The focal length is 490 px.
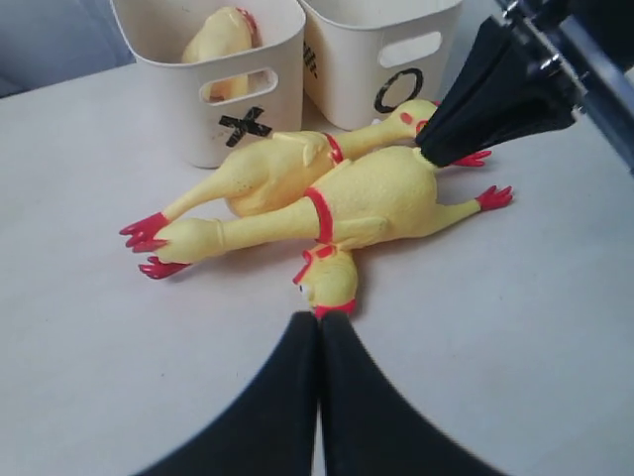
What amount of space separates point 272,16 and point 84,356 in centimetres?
42.5

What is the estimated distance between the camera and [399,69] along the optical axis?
0.542 meters

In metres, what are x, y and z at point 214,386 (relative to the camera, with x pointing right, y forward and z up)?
(-0.084, 0.406, -0.141)

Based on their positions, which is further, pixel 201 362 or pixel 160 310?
pixel 160 310

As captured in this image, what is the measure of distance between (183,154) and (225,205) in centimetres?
8.2

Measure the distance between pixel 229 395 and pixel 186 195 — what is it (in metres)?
0.173

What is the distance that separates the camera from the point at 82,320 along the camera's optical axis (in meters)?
0.445

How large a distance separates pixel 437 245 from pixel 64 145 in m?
0.452

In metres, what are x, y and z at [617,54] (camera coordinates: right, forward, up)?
(0.130, 0.213, 0.070)

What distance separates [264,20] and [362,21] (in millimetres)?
181

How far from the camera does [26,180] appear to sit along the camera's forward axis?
55.6 centimetres

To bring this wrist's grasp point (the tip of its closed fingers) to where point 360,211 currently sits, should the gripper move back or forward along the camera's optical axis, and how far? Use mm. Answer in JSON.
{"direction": "forward", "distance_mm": 312}

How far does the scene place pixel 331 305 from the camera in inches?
16.83

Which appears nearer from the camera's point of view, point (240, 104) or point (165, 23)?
point (240, 104)

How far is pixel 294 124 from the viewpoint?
1.864ft

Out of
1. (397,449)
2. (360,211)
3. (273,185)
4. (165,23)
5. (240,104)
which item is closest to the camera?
(397,449)

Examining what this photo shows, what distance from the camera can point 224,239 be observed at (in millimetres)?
419

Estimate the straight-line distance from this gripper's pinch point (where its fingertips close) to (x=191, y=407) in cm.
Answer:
31.8

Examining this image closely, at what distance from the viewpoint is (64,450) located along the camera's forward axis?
37.6cm

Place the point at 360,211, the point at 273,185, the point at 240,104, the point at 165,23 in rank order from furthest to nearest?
the point at 165,23
the point at 240,104
the point at 273,185
the point at 360,211

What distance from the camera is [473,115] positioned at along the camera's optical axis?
26.6 cm

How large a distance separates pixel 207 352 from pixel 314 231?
140 millimetres

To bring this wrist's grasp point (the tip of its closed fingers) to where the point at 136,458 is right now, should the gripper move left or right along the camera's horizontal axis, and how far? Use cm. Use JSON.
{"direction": "left", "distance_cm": 13.7}

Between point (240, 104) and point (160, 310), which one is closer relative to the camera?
point (160, 310)

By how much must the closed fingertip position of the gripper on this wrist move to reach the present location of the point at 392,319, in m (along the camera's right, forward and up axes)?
(0.068, 0.323, -0.062)

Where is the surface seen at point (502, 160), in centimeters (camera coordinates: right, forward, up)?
(21.8, 57.2, 6.5)

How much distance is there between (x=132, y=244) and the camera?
422 millimetres
